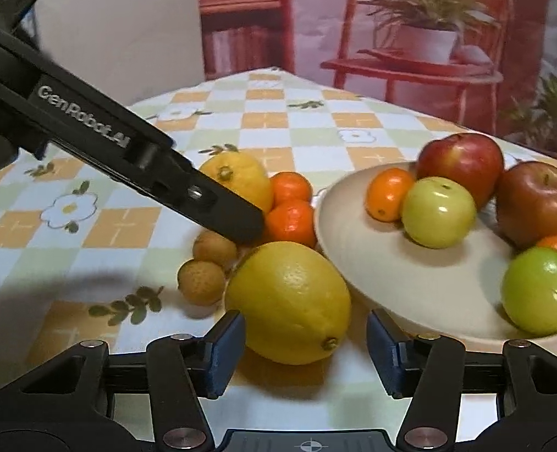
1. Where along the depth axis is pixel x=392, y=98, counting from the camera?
Approx. 97.4 cm.
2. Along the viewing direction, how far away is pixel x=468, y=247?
Approx. 27.0 cm.
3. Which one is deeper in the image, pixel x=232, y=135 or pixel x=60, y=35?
Pixel x=60, y=35.
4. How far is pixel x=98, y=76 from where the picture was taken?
Approx. 127.2 cm.
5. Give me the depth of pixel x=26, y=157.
Approx. 43.9 cm.
